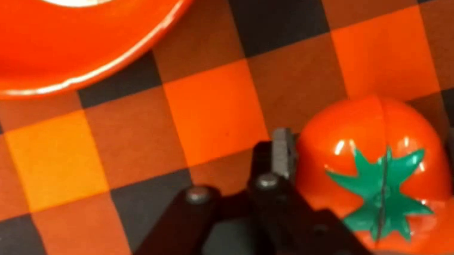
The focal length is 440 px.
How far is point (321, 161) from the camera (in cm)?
15.1
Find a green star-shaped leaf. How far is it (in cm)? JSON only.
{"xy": [375, 186], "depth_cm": 14.4}
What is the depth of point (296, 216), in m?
0.103
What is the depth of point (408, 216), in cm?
14.6
